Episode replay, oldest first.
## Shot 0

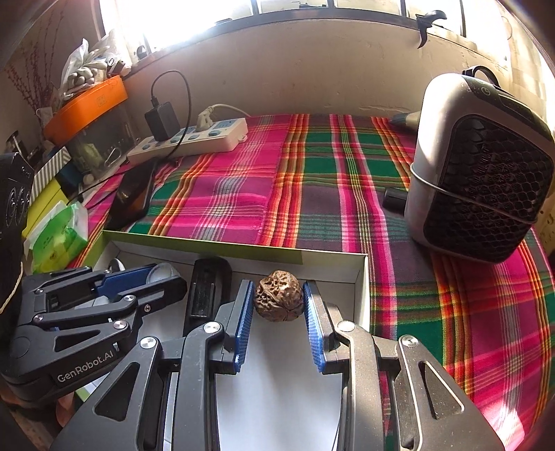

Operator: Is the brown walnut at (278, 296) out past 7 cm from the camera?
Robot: yep
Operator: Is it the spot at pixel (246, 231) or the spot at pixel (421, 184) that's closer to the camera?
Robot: The spot at pixel (421, 184) is nearer the lens.
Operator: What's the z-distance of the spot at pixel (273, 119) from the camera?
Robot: It's roughly 35.5 cm from the lens.
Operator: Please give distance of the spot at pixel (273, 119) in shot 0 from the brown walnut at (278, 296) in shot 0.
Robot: My estimate is 34.6 cm.
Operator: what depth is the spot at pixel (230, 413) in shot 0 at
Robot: The depth is 9.2 cm.
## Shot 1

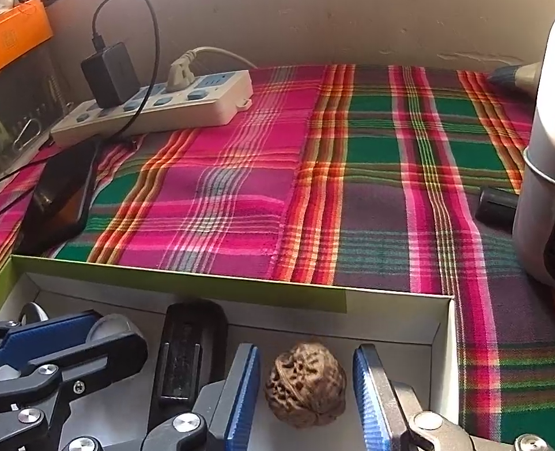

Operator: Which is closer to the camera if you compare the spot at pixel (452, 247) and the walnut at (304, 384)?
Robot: The walnut at (304, 384), by the look of it.
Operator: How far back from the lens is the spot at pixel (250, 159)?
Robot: Approximately 25.5 cm.
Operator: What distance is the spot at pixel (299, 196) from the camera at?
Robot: That's 21.5 cm.
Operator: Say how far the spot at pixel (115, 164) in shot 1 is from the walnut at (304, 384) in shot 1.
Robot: 27.5 cm
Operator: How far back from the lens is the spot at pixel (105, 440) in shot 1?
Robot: About 12.3 cm.
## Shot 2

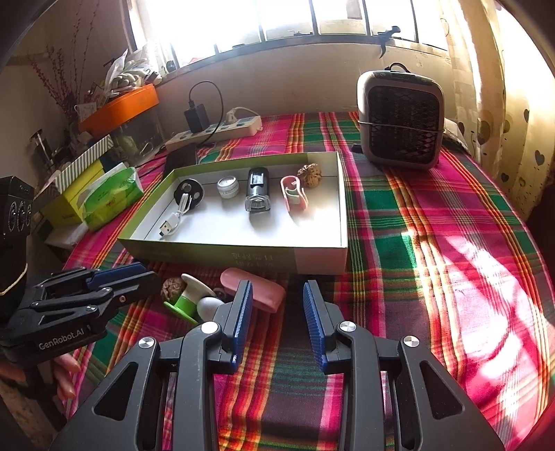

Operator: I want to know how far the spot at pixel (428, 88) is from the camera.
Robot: Maybe 15.9 cm.
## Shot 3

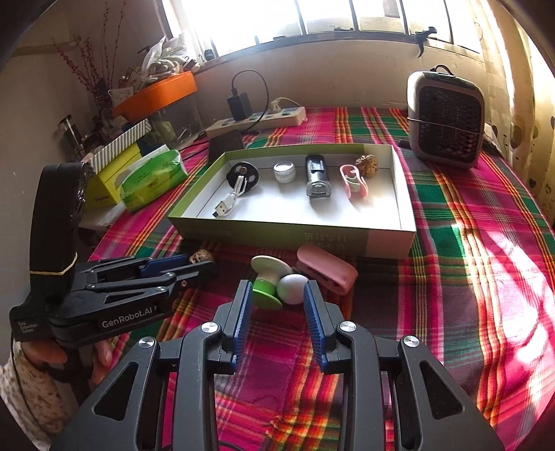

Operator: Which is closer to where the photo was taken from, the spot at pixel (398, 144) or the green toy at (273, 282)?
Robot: I'd say the green toy at (273, 282).
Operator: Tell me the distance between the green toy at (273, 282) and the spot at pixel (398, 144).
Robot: Roughly 30.1 cm in a straight line.
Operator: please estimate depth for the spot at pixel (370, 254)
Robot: Depth: 16.4 cm.
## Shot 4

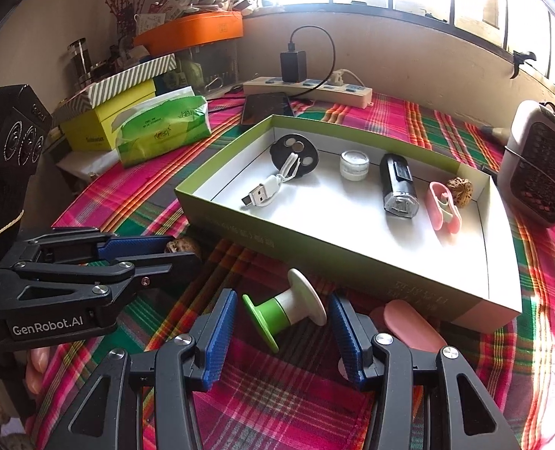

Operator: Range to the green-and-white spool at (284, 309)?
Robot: Depth: 10.5 cm.
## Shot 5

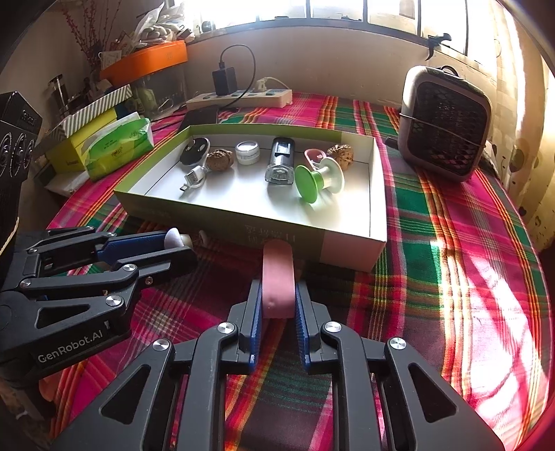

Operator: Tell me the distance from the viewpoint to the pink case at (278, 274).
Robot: It's about 11.6 cm away.
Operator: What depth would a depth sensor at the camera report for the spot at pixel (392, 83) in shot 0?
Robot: The camera is 28.5 cm from the spot at pixel (392, 83) in shot 0.
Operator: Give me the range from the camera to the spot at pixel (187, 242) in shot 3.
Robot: Its depth is about 23.7 cm.
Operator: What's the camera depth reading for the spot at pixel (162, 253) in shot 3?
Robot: Around 23.7 cm.
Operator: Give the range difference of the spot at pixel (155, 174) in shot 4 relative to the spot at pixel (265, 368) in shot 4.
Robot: Looks like 14.0 cm.
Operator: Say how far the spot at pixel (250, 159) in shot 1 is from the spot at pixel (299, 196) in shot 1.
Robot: About 6.0 cm apart.
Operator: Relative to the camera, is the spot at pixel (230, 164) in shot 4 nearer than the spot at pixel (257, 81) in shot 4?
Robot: yep
